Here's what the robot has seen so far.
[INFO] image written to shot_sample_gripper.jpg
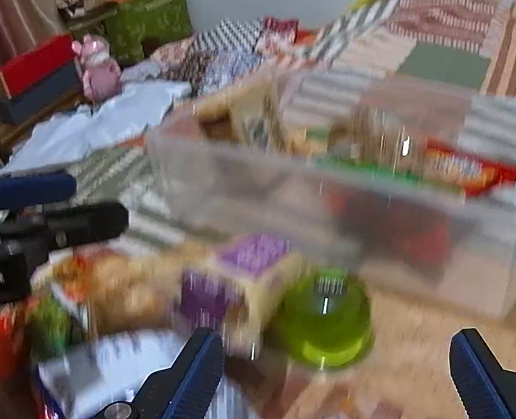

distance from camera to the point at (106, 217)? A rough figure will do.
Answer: 0.17 meters
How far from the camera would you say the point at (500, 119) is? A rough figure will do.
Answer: 0.25 meters
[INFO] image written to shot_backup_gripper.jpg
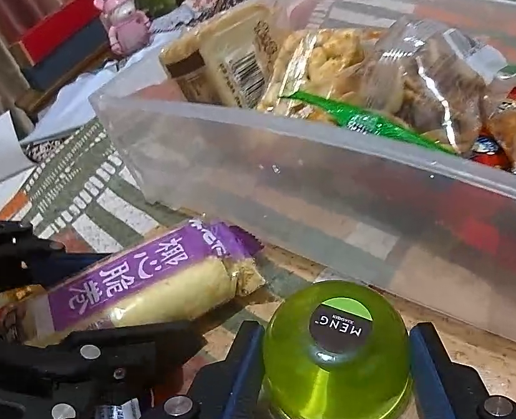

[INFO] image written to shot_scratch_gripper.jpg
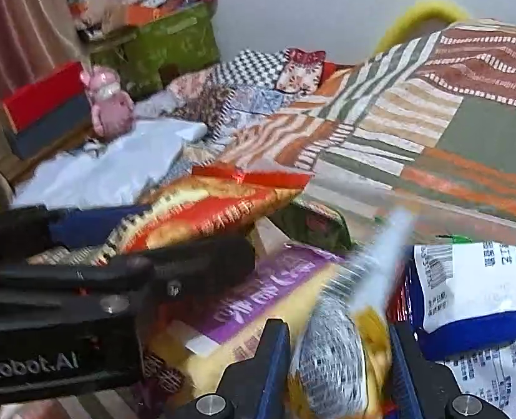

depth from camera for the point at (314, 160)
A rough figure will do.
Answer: 0.36 meters
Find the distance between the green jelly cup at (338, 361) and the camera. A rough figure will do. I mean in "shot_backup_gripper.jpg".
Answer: 0.09 meters
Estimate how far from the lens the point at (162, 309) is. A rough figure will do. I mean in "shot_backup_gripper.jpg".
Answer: 0.14 meters
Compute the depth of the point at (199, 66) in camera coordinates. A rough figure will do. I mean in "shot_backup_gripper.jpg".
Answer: 0.19 meters
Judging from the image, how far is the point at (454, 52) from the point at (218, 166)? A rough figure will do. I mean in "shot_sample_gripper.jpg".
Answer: 0.41 meters
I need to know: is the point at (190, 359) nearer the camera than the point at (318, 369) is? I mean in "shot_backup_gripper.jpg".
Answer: nope
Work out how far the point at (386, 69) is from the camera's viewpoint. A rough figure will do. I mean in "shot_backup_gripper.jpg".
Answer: 0.14 meters
